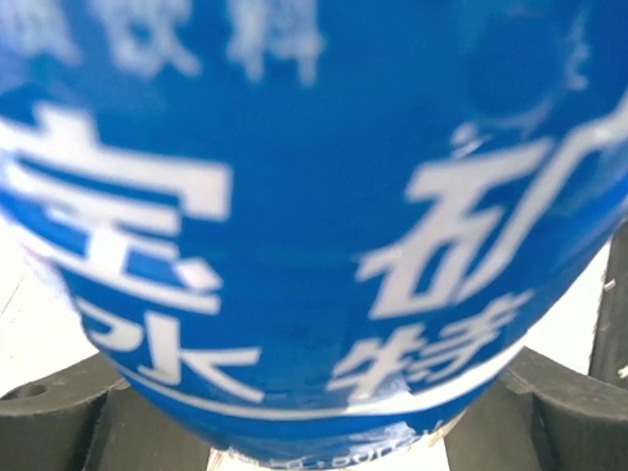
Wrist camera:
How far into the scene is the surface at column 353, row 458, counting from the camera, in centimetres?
Maybe 8.1 centimetres.

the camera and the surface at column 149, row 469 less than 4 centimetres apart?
no

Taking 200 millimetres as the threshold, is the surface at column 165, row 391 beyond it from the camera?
no

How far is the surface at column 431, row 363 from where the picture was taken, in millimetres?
It's about 62 millimetres away.

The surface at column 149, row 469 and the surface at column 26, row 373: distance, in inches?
I get 6.5 inches.

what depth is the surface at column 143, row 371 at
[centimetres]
Its depth is about 6.5 centimetres.

